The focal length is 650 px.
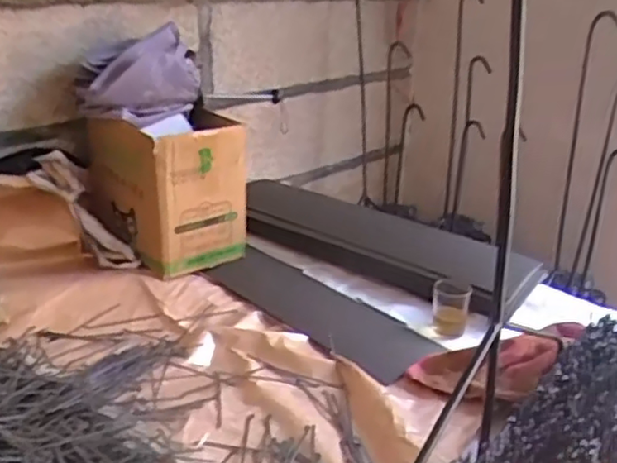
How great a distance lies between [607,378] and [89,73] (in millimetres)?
906

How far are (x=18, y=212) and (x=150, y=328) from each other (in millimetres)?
337

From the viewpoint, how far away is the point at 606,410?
62.7 cm

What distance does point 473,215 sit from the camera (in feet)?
6.269

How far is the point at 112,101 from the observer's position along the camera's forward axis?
1.133m

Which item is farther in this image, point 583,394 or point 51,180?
point 51,180

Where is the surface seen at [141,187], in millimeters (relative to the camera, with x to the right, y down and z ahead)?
(-284, -75, 1108)

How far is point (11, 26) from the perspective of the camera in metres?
1.084

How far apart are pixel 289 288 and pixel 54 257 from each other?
1.330 feet

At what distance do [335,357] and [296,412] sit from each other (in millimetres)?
114

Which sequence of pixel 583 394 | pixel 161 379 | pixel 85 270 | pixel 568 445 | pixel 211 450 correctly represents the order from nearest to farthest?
pixel 568 445 → pixel 583 394 → pixel 211 450 → pixel 161 379 → pixel 85 270

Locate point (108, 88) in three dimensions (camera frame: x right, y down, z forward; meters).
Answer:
(-0.343, -0.246, 1.122)

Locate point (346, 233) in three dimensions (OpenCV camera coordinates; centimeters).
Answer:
(6.9, 0.4, 119.7)

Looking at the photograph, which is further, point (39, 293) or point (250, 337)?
point (39, 293)

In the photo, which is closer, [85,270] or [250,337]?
[250,337]

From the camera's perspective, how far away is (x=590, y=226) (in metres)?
1.585

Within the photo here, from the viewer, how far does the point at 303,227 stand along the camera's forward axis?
1.255m

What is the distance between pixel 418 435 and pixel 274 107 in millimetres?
899

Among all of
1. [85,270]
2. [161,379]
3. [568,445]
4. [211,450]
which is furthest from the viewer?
[85,270]

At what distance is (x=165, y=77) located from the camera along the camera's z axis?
1.105m

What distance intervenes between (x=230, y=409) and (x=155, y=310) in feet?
0.850

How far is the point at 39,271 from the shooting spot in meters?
1.084

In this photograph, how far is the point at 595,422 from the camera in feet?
2.001
